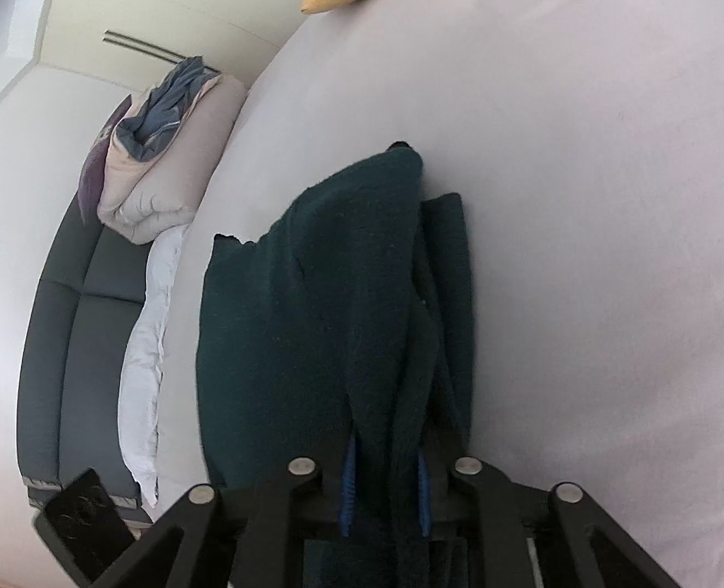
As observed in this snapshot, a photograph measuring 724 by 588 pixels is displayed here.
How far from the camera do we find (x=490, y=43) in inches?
6.14

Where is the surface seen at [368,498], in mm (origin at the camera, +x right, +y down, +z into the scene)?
(1, 65, 94)

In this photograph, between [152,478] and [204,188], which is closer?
[152,478]

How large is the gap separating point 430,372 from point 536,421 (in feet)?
0.126

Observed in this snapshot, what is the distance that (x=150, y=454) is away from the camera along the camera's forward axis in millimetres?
822

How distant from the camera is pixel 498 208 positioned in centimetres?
12.5

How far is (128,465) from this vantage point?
0.828 m

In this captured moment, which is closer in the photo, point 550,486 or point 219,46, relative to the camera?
point 550,486

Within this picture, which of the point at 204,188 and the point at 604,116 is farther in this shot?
the point at 204,188

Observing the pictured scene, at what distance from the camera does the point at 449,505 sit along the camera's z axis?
6.5 centimetres

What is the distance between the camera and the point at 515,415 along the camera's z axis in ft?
0.319

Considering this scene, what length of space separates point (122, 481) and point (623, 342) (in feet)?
5.573

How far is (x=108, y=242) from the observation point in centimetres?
129.3

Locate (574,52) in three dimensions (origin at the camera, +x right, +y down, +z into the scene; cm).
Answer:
(9.9, -12.0, 10.7)

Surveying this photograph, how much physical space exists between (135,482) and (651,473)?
1677 mm

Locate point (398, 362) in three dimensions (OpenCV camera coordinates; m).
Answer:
(0.011, 0.021, 0.103)

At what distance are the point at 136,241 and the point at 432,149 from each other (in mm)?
1621

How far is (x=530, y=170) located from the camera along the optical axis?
117 millimetres

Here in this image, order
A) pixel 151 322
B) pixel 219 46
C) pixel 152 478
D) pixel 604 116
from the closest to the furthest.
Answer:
pixel 604 116 → pixel 152 478 → pixel 151 322 → pixel 219 46

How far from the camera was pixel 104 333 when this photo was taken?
1.196 meters

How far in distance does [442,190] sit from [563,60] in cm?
9.6

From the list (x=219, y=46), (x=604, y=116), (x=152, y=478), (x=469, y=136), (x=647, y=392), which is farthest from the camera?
(x=219, y=46)

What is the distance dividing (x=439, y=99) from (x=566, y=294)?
14.7 cm
